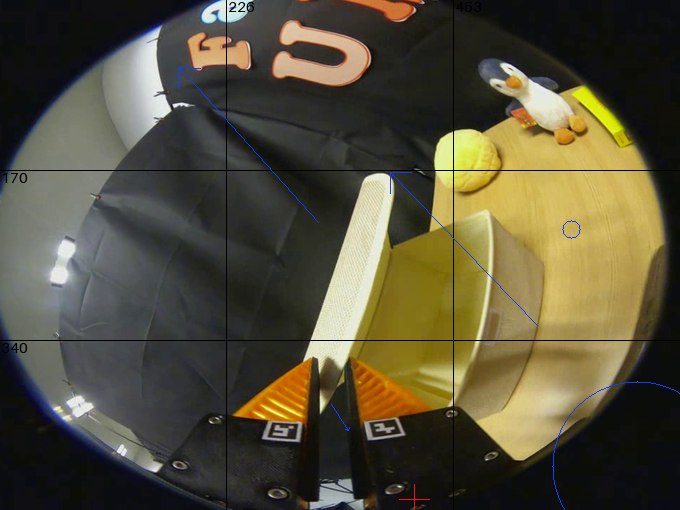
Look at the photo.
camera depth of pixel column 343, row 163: 1029 mm
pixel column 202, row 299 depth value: 728 mm
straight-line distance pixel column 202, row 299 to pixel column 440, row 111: 1163 mm
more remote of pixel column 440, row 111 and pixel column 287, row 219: Pixel column 287, row 219
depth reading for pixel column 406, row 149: 955 mm
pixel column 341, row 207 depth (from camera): 1022 mm
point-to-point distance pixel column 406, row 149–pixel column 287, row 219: 666 mm
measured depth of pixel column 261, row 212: 894 mm
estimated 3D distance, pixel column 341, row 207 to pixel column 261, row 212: 349 mm
